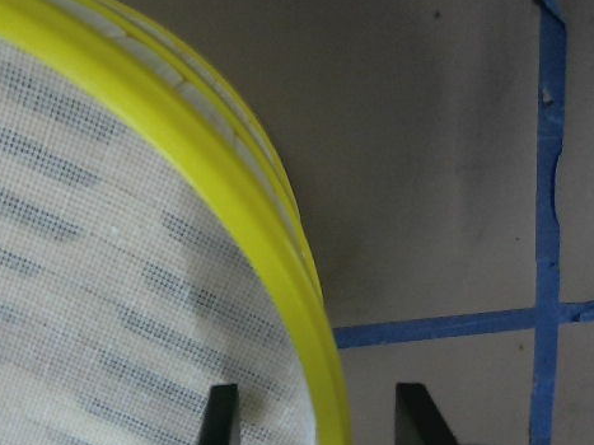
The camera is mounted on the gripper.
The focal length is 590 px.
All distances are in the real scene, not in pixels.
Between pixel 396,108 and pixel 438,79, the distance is 2 centimeters.
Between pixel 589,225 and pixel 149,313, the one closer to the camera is pixel 149,313.
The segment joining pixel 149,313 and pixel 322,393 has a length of 5 centimeters.
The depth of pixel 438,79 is 22 centimeters.
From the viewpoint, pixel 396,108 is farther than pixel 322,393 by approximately 11 centimeters.
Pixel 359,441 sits 27 centimeters from the camera.
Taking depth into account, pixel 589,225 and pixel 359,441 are 14 centimeters apart.
